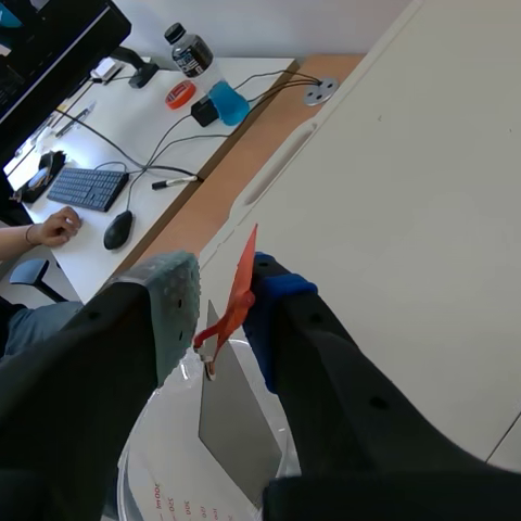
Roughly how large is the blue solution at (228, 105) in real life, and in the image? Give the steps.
Real span ≈ 8.8 cm
Endpoints: (212, 88), (242, 119)
Span in pixels = √((242 − 212)² + (119 − 88)²) = 43 px
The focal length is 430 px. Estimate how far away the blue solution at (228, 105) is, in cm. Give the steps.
Depth = focal length × real span / span in pixels = 430 × 8.8 / 43 = 88.0 cm
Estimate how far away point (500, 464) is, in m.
0.20
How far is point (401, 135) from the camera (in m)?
0.34
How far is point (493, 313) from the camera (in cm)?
23.4
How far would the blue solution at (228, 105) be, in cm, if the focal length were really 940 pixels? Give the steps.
Depth = focal length × real span / span in pixels = 940 × 8.8 / 43 = 192.4 cm
